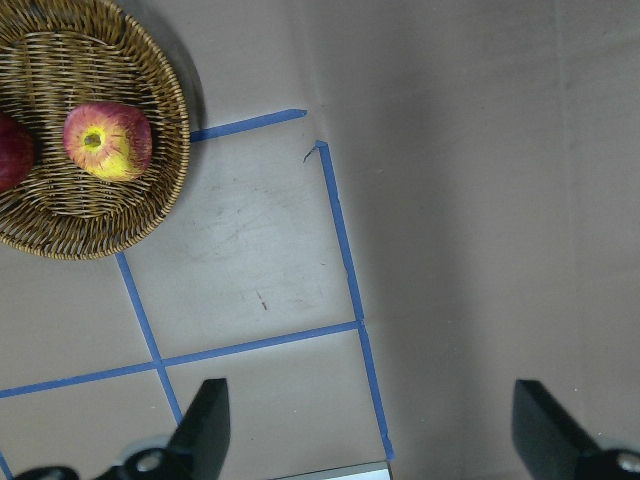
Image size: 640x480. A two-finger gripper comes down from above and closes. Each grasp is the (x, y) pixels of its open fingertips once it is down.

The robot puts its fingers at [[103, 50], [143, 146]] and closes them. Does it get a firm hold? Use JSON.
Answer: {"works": false, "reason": "finger_hits_object"}

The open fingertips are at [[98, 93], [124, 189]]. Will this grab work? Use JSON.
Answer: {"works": true}

